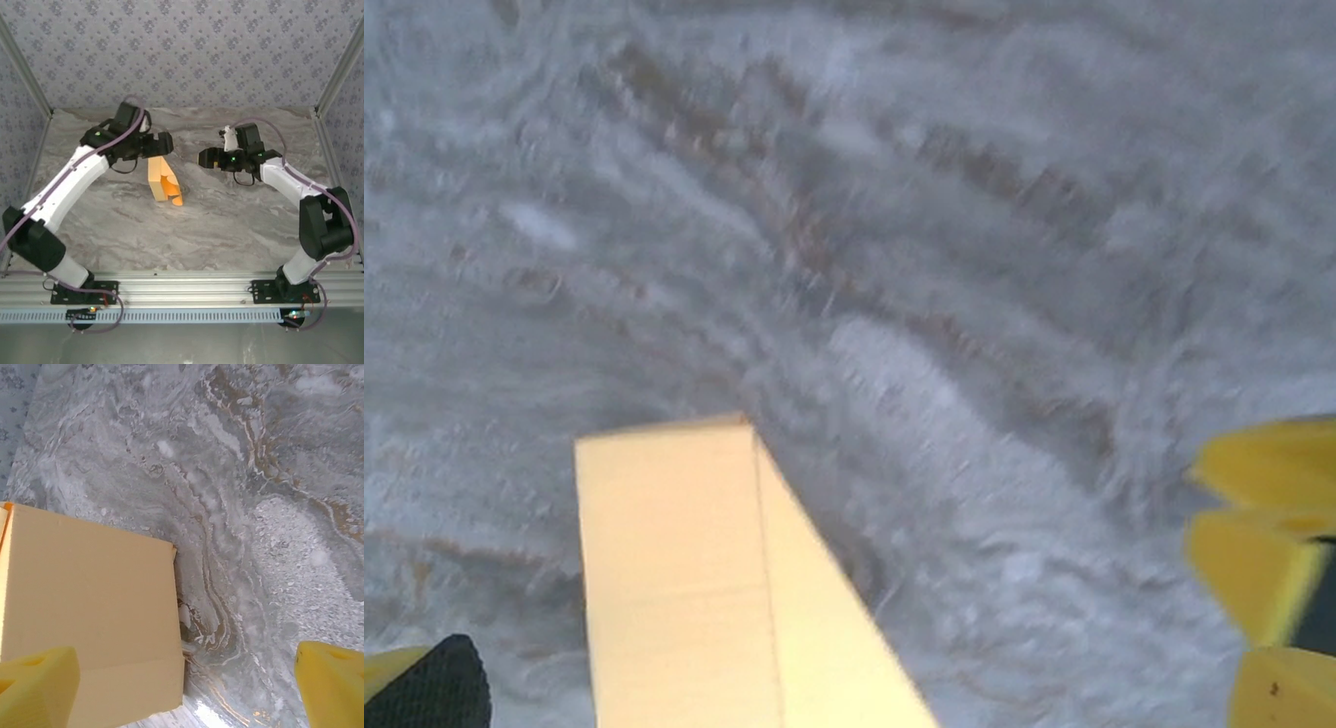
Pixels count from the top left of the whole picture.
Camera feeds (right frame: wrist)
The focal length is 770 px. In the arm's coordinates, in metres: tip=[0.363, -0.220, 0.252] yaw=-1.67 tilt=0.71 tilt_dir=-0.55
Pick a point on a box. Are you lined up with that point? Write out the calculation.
Box: at (682, 639)
Going straight down, the gripper lands at: (716, 622)
Offset right in the picture ≈ -0.007 m
Offset up in the picture ≈ -0.004 m
Picture right, in the arm's axes = (cos(yaw), sin(yaw)) = (cos(-1.67), sin(-1.67)) = (-0.099, -0.995)
Picture up, in the arm's axes = (-sin(yaw), cos(yaw)) = (0.995, -0.099)
Move = offset right × picture right + offset up × picture up = -0.007 × (-0.099, -0.995) + (-0.004) × (0.995, -0.099) = (-0.003, 0.007) m
Goal = tip + move = (0.363, -0.220) + (-0.003, 0.007) = (0.360, -0.213) m
Length of the move = √((-0.003)² + 0.007²) = 0.008 m
Lined up (within 0.02 m)? 0.008 < 0.02, so yes
